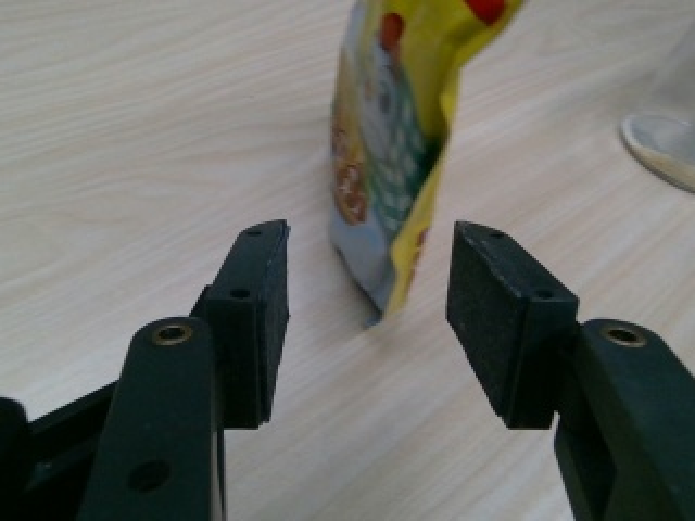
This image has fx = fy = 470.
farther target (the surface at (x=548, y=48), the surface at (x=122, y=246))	The surface at (x=548, y=48).
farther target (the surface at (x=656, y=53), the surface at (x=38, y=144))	The surface at (x=656, y=53).
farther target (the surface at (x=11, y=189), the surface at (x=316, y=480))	The surface at (x=11, y=189).
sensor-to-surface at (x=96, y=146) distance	209 millimeters.
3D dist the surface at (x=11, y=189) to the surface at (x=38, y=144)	29 millimeters.
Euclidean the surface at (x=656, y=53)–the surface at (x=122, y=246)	413 millimeters.
